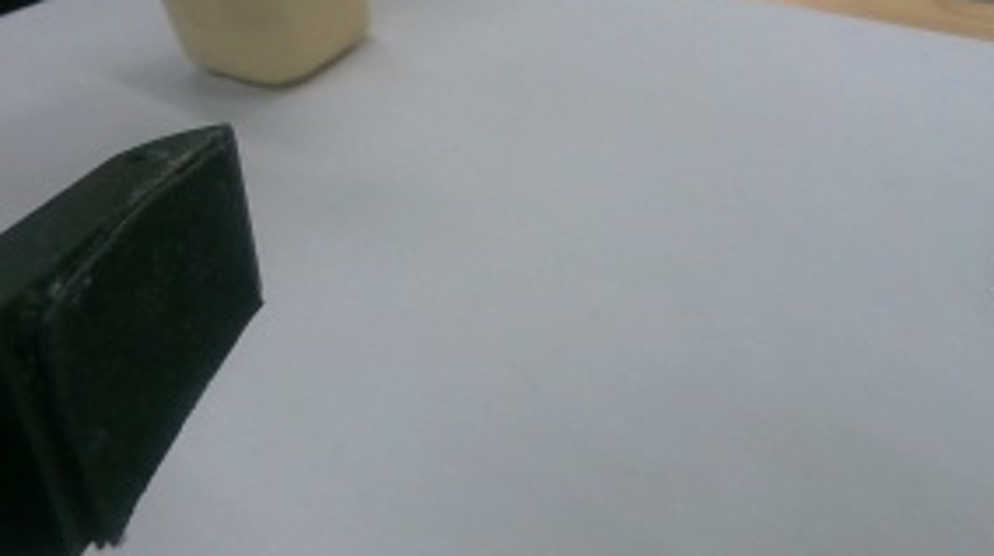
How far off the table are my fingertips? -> Approximately 11.3 cm
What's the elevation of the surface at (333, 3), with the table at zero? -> Approximately 3.6 cm
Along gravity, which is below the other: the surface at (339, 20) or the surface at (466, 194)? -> The surface at (466, 194)
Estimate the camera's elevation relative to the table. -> Approximately 18.4 cm
